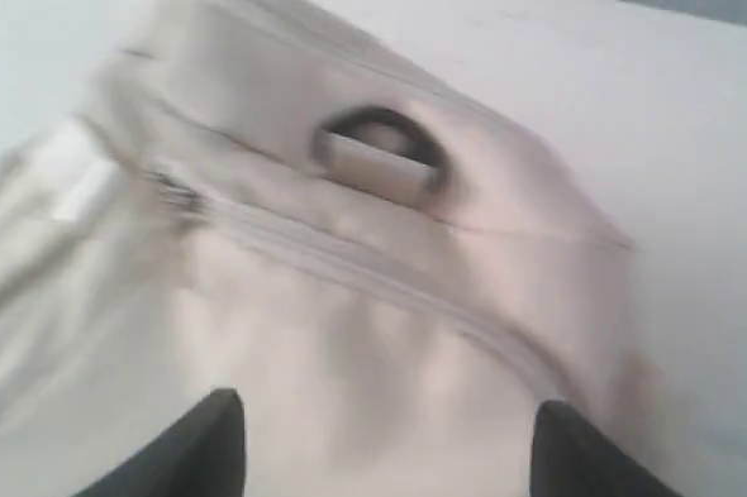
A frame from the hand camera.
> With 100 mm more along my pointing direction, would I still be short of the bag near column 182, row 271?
Yes.
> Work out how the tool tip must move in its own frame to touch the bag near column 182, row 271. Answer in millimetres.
98 mm left, then 31 mm down, then 183 mm forward.
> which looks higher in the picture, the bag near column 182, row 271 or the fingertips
The bag near column 182, row 271.
